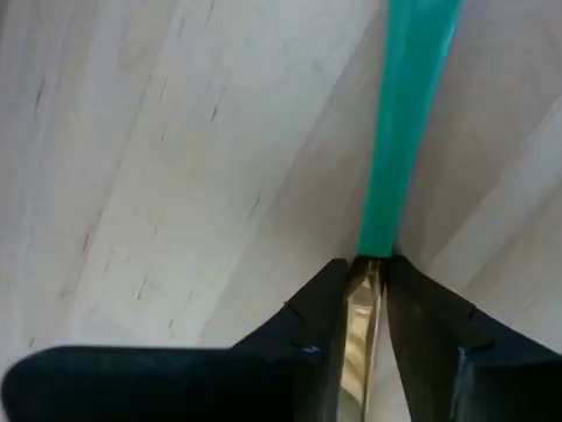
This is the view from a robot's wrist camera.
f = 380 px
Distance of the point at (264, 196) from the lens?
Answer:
It's 9.8 cm away.
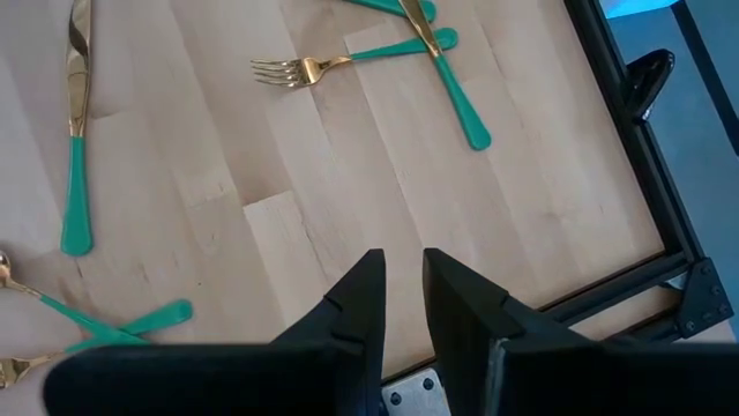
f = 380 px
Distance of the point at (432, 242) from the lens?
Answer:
It's 35.2 cm away.
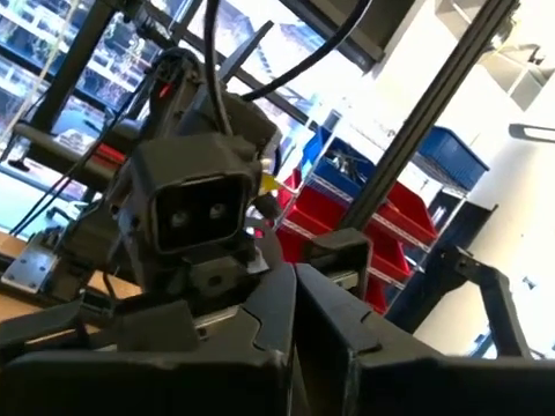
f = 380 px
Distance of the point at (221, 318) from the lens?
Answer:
It's 18.1 cm away.
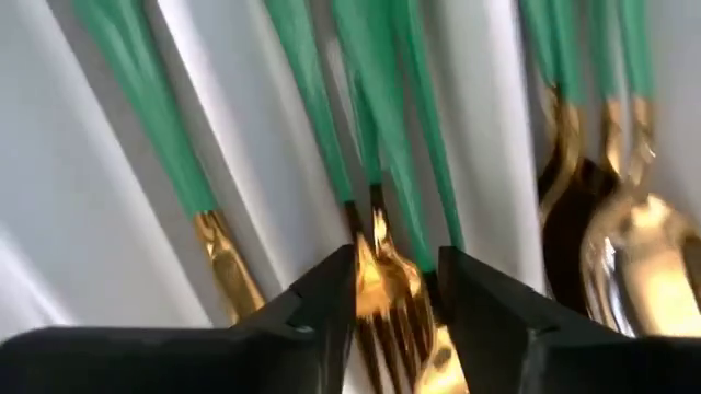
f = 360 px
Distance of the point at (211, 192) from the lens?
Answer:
It's 10.3 cm away.
